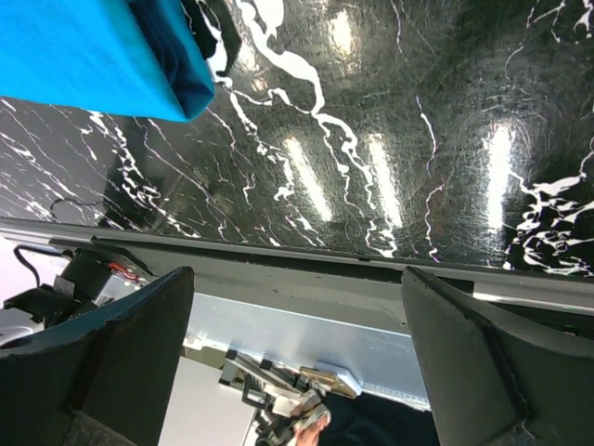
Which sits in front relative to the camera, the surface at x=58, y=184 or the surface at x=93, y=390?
the surface at x=93, y=390

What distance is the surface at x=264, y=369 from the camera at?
86.9 cm

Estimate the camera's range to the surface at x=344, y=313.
42.2 cm

